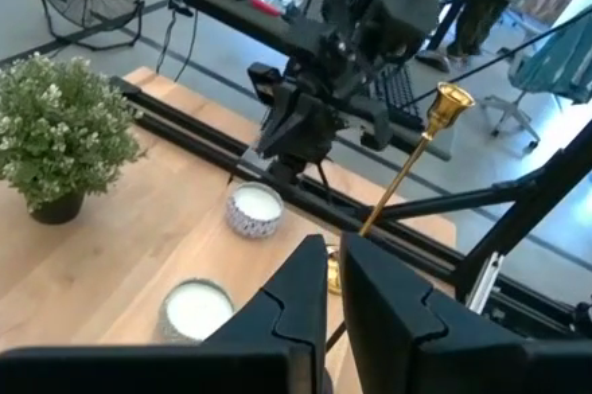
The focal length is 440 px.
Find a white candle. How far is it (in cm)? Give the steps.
Position in the image: (199, 309)
Edge pixels: (175, 330), (216, 289)
Size in pixels = √((216 − 175)² + (330 − 289)²) = 58 px
Real size ≈ 4.9 cm
Distance = focal length × real size ÷ size in pixels = 440 × 4.9 ÷ 58 = 37.2 cm
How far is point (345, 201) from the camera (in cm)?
78.8
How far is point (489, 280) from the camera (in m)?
0.69
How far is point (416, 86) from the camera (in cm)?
114.1
